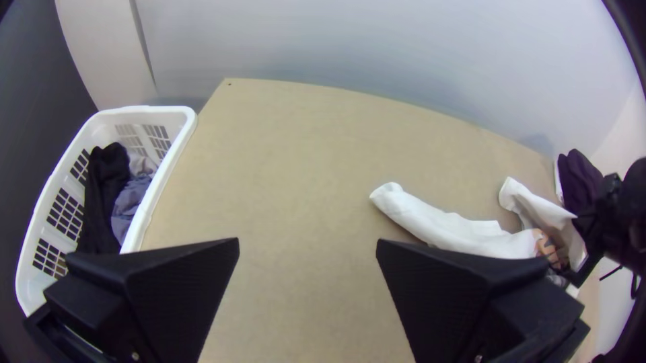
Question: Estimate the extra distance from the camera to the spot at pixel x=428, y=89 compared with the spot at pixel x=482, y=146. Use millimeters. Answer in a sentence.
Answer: The spot at pixel x=428, y=89 is farther by 120 millimeters.

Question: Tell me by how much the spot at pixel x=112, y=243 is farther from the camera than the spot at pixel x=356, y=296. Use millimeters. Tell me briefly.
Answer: Around 124 millimeters deeper.

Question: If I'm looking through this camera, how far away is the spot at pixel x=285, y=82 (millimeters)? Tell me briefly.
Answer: Approximately 462 millimeters.

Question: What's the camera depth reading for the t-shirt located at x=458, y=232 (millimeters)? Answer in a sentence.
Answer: I'd say 282 millimeters.

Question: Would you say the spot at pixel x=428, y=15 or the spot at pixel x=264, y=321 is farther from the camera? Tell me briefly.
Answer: the spot at pixel x=428, y=15

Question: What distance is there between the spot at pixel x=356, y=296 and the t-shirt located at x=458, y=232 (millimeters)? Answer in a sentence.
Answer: The distance is about 179 millimeters.

